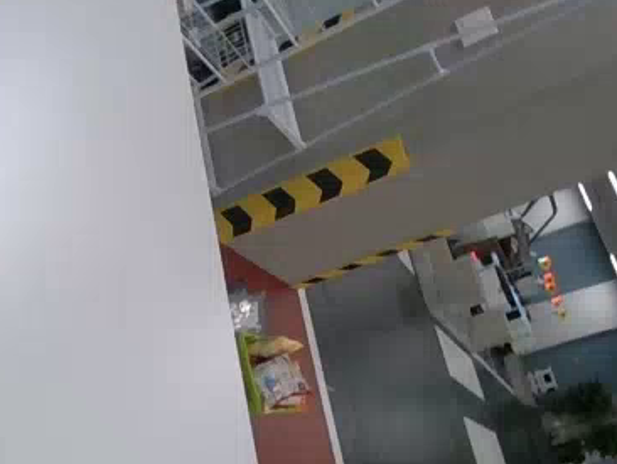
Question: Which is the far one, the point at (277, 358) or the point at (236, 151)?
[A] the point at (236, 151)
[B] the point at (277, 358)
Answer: [A] the point at (236, 151)

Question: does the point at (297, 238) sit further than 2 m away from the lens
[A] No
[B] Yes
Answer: [B] Yes

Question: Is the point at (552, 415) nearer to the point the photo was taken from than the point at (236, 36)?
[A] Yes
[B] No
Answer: [B] No

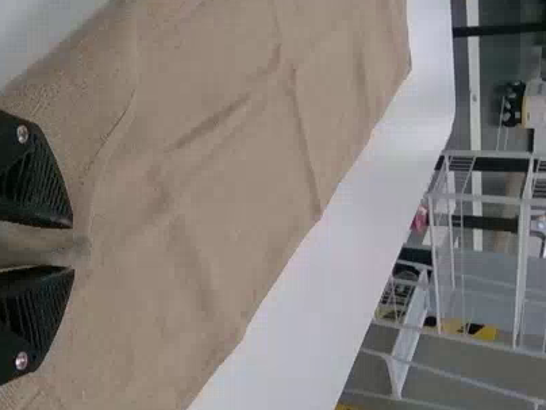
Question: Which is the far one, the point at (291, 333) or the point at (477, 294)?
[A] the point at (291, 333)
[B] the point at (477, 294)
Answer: [B] the point at (477, 294)

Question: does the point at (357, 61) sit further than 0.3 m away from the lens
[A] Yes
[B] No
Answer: [A] Yes

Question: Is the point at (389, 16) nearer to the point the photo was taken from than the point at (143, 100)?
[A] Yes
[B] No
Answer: [B] No

